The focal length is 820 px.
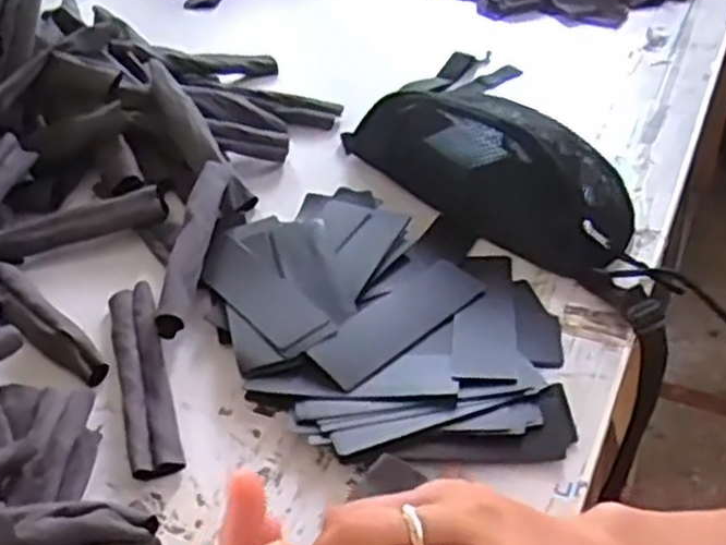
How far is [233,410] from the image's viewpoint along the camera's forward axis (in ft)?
1.93

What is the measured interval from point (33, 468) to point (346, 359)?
0.22m

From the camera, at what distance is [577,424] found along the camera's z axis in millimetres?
548

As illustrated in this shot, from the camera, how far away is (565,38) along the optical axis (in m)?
0.98

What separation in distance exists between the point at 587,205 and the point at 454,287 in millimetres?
122

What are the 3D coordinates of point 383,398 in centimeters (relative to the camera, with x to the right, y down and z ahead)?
(1.4, 8.5, 55.8)

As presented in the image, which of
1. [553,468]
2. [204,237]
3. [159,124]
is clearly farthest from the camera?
[159,124]

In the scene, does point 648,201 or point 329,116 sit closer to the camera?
point 648,201

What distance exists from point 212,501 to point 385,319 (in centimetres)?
18.3

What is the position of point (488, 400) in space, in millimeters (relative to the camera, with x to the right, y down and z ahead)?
(84, 86, 554)

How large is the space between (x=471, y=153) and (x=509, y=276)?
4.83 inches

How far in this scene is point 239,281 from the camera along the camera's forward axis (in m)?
0.65

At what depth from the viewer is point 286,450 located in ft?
1.80

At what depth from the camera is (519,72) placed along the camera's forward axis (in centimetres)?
91.8

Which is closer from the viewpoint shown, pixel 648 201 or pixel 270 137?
pixel 648 201

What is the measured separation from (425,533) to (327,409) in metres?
0.28

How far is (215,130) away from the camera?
80.7 cm

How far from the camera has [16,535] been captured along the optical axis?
0.43 meters

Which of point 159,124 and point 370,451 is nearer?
point 370,451

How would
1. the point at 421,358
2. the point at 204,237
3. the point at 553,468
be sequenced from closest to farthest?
the point at 553,468, the point at 421,358, the point at 204,237

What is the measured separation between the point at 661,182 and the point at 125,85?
1.732ft

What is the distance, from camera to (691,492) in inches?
51.55

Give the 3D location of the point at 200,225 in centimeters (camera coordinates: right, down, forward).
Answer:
(-13.6, -4.0, 68.6)
